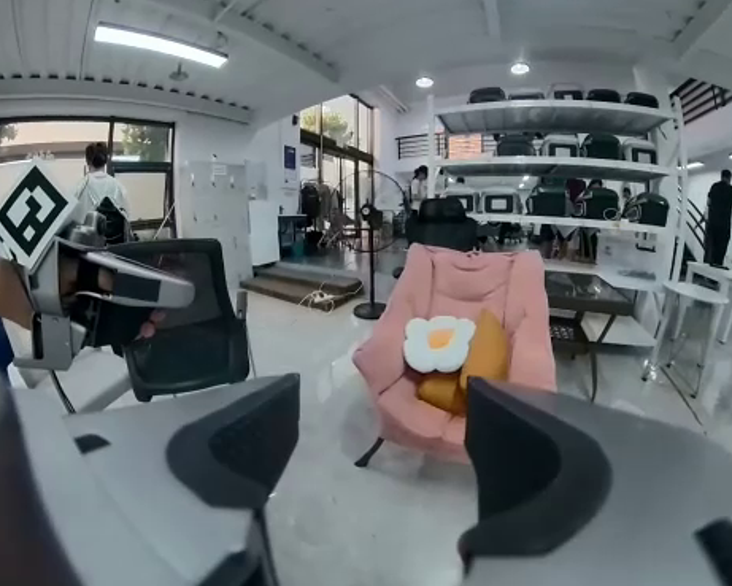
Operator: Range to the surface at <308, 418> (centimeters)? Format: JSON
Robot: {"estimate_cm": 123.8}
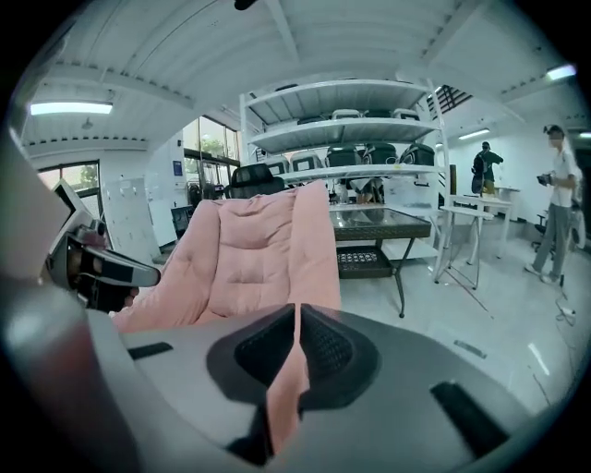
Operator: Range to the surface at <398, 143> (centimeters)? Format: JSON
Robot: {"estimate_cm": 135.0}
